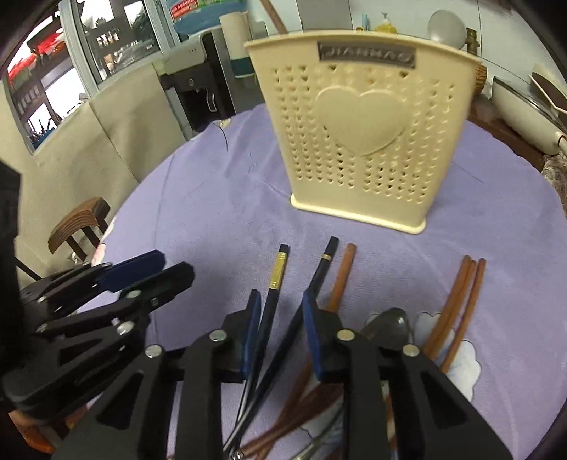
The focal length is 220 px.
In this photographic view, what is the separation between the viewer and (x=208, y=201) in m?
0.243

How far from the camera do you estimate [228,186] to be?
251 millimetres

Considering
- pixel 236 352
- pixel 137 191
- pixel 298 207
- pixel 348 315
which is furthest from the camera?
pixel 137 191

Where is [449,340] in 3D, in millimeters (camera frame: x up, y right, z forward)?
(-73, 119, 109)

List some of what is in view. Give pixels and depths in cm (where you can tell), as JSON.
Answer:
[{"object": "bench", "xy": [212, 212], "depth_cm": 22.9}, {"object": "wooden chair", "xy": [79, 219]}]

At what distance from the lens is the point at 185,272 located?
0.129 meters

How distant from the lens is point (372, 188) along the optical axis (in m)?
0.154

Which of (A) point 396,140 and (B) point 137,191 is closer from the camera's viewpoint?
(A) point 396,140

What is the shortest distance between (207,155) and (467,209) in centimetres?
36.3

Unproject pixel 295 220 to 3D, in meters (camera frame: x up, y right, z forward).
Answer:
(0.018, 0.011, 0.201)

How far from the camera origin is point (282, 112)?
0.130 m

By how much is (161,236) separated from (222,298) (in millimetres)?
120

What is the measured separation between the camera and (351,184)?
0.529 feet

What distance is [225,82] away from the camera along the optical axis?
0.549 metres

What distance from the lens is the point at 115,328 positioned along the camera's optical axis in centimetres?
6.2

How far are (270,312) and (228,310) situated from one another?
35 millimetres

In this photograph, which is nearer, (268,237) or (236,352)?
(236,352)

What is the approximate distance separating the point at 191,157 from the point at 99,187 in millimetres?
670
